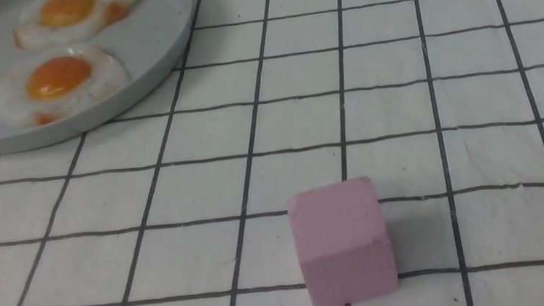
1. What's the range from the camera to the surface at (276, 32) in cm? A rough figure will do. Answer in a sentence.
The surface at (276, 32) has a depth from the camera of 41 cm.
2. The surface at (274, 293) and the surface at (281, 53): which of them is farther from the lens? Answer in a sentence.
Of the surface at (274, 293) and the surface at (281, 53), the one farther from the camera is the surface at (281, 53).
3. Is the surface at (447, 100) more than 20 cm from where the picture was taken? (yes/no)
yes
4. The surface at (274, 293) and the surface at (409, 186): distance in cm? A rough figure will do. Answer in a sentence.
The 3D distance between the surface at (274, 293) and the surface at (409, 186) comes to 8 cm.
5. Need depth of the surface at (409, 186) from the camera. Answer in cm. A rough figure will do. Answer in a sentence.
The surface at (409, 186) sits 30 cm from the camera.
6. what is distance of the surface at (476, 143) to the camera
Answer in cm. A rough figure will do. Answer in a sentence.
Seen from the camera, the surface at (476, 143) lies at a depth of 31 cm.
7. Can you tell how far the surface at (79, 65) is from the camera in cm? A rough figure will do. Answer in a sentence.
The distance between the lens and the surface at (79, 65) is 41 cm.
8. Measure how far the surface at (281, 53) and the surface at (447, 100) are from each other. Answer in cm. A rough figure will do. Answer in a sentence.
The surface at (447, 100) lies at a distance from the surface at (281, 53) of about 11 cm.
